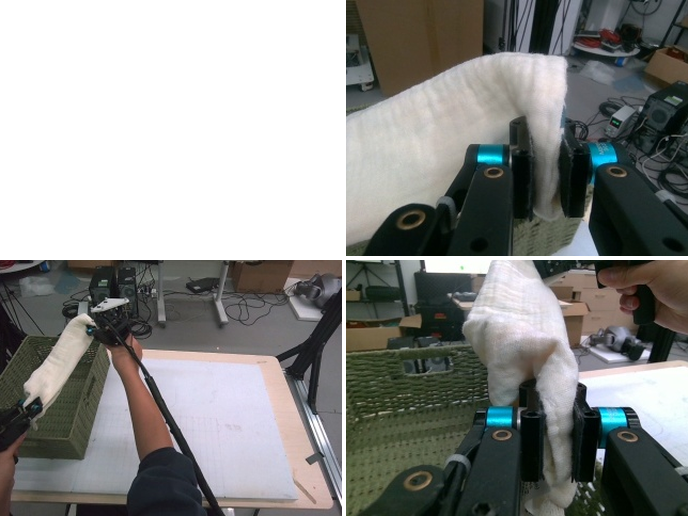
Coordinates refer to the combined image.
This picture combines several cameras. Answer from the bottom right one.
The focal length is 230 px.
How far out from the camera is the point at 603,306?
3.00 meters

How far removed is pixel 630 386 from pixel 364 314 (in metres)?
3.18

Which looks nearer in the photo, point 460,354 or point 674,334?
point 460,354

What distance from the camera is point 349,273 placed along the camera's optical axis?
8.493 ft

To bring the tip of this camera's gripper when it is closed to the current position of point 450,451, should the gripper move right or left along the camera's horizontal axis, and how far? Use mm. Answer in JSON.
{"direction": "left", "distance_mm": 112}

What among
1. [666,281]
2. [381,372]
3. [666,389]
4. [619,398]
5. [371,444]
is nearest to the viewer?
[666,281]

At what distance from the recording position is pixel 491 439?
69mm

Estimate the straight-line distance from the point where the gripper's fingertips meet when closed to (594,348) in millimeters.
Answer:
2785

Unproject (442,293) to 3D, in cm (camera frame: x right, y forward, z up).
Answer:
(-85.6, 271.6, 109.5)

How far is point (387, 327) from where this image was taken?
87.98 inches

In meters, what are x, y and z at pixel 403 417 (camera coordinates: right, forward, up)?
(-0.196, 0.408, -0.051)

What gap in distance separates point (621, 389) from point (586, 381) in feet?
0.27

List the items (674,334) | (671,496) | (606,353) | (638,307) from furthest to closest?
(606,353)
(674,334)
(638,307)
(671,496)

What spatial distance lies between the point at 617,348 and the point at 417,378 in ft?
8.34

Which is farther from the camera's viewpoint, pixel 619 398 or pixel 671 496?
pixel 619 398

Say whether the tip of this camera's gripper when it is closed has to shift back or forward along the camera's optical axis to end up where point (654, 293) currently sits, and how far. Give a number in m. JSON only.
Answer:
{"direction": "forward", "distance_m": 0.120}

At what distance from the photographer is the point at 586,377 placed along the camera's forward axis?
0.59m

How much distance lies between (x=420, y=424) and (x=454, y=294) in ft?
4.98

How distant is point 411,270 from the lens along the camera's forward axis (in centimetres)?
267.3

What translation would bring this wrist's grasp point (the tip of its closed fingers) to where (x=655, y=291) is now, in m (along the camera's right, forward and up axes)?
(0.126, 0.115, 0.106)

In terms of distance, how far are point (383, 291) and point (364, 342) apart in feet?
2.08

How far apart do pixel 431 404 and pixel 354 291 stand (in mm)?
2710

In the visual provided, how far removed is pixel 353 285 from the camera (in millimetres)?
2641

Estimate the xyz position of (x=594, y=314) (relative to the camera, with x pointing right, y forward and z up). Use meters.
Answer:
(1.027, 3.019, 0.970)

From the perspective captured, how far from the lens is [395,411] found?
419 mm

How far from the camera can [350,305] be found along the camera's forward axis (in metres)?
2.73

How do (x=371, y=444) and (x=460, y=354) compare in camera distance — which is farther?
(x=460, y=354)
